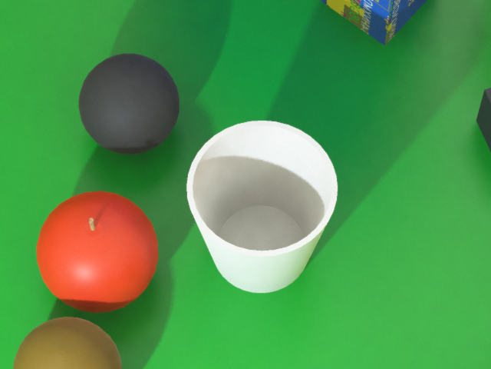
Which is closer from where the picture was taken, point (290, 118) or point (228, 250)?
point (228, 250)

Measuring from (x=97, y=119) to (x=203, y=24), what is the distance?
0.113 meters

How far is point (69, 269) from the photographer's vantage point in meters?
0.827

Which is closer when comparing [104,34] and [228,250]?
[228,250]

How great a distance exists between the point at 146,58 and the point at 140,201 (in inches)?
3.18

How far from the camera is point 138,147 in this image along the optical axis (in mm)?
885

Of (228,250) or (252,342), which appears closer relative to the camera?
(228,250)

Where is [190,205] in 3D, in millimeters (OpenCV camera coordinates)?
(-28, 11, 816)

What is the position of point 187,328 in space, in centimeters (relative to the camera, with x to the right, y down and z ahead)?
(-3.2, 7.8, 86.9)

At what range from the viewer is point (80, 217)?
2.733 feet

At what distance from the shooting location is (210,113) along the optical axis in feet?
3.044

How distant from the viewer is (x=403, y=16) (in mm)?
942

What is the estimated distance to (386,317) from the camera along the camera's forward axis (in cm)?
87.2

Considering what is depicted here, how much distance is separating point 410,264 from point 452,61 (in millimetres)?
134

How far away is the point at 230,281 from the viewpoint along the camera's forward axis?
87.7 centimetres

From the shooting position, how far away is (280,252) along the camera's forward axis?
2.641ft

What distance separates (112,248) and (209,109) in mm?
136
